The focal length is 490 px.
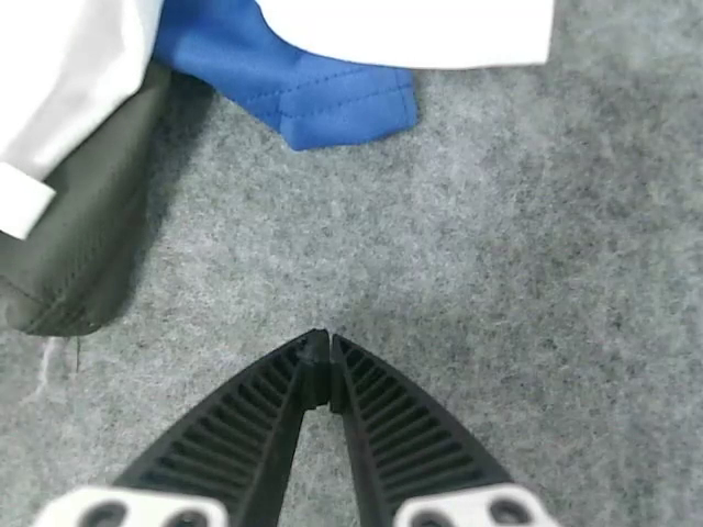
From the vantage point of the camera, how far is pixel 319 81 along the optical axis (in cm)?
13.3

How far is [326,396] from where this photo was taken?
121mm

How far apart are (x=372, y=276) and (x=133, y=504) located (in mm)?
84

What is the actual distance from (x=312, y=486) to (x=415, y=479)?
0.062 meters

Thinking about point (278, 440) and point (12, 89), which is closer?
point (278, 440)

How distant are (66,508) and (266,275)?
7.9cm

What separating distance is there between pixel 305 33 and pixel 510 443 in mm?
122

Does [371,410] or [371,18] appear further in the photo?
[371,18]

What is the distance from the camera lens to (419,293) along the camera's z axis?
0.138m

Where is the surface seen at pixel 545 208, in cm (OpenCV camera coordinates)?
(5.2, -1.6, 14.1)

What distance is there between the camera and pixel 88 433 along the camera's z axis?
13.5 cm

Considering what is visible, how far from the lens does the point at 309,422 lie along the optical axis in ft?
0.443

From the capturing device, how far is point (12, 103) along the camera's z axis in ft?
0.394

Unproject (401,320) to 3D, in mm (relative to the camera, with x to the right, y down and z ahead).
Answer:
(11, 16, 138)

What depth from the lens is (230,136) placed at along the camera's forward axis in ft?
0.469

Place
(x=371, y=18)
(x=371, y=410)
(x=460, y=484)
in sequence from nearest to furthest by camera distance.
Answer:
(x=460, y=484) → (x=371, y=410) → (x=371, y=18)

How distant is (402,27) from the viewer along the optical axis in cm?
12.9

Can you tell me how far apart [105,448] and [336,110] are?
11.1cm

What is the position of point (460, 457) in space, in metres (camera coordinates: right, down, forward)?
(0.017, 0.033, 0.085)

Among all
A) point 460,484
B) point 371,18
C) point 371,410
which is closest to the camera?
point 460,484

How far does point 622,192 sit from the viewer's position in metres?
0.141

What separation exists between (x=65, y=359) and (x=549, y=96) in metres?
0.155

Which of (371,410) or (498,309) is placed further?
(498,309)
